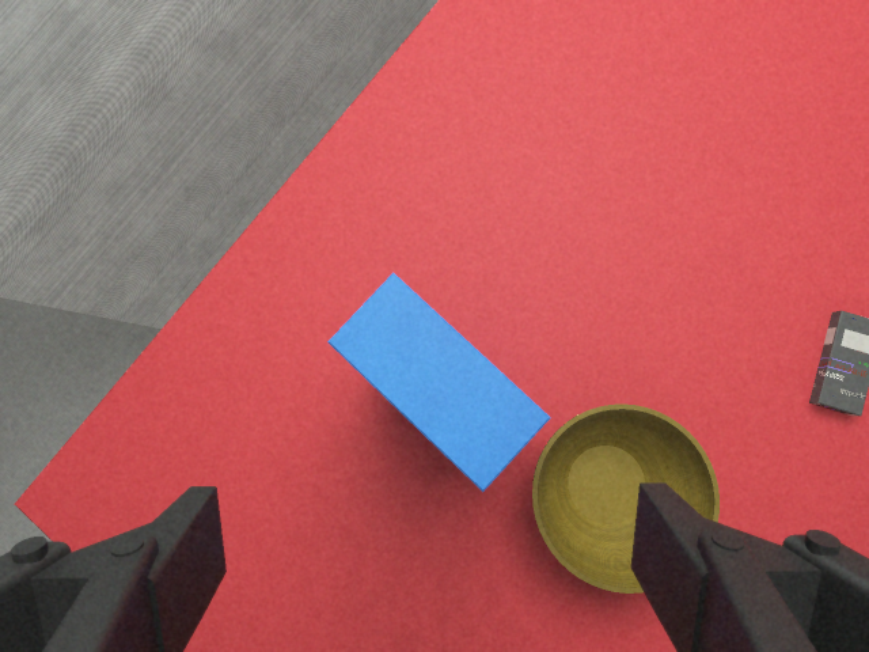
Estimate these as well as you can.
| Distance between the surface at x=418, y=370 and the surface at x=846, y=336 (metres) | 0.303m |
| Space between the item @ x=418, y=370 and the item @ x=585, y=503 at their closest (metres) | 0.023m |
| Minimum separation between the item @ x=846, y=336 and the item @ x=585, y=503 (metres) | 0.097m |
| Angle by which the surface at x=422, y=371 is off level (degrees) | 0 degrees |
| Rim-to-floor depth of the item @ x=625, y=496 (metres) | 0.043m |
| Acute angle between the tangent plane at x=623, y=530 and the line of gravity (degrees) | 46 degrees |
